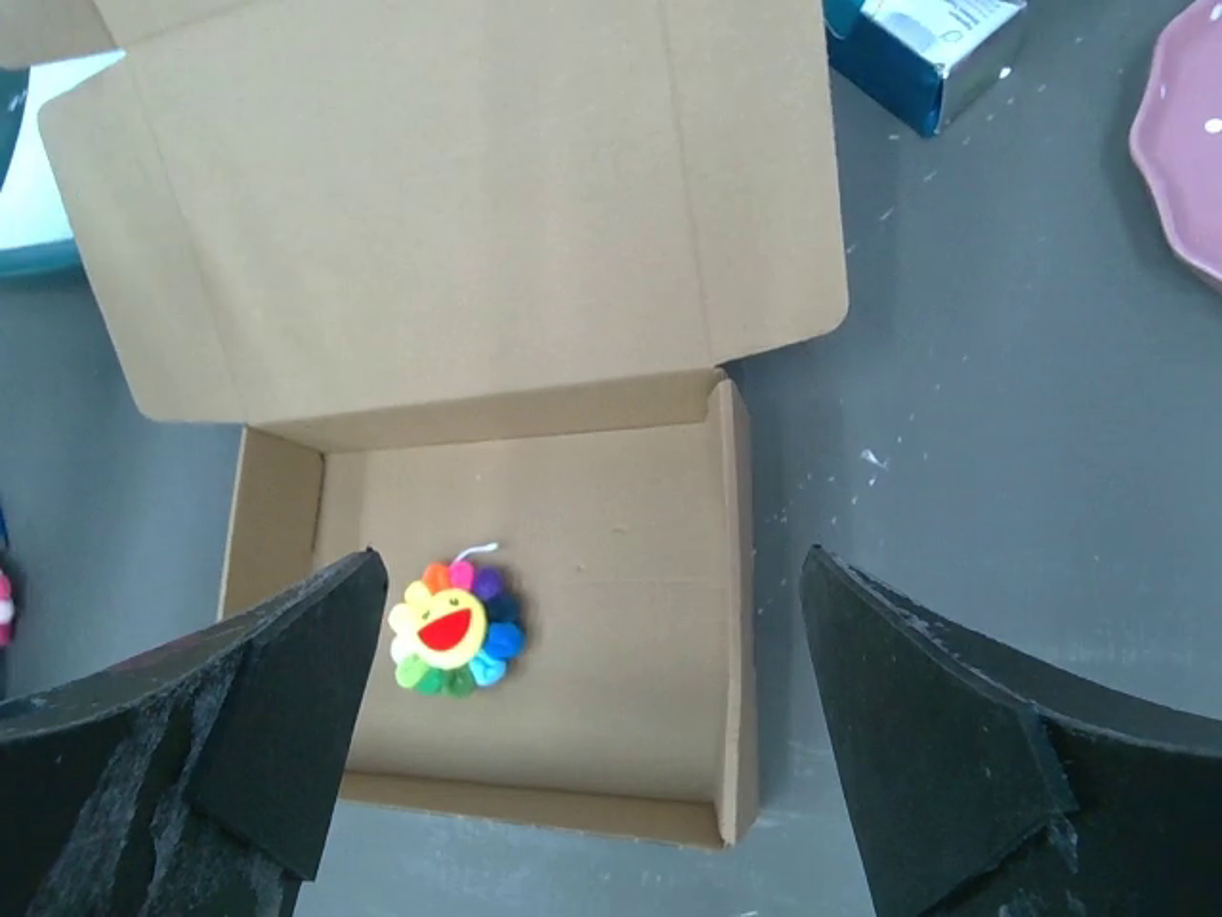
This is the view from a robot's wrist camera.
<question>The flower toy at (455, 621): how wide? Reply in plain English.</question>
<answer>Probably around 7.0 cm.</answer>
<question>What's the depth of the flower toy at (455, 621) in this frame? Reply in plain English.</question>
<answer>I'd say 37.3 cm.</answer>
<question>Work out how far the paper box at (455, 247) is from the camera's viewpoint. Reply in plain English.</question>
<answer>Maybe 32.5 cm.</answer>
